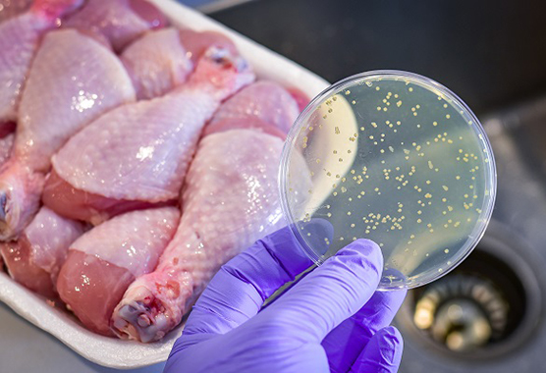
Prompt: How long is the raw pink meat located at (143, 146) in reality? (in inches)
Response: roughly 4.7 in

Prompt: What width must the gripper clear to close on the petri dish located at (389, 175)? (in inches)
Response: roughly 3.8 in

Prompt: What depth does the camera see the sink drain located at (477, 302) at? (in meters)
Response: roughly 0.547 m

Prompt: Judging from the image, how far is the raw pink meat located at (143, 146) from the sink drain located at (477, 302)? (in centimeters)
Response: roughly 23.9 cm

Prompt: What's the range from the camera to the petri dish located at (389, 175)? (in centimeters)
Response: roughly 39.6 cm

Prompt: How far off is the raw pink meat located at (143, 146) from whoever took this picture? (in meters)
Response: roughly 0.436 m

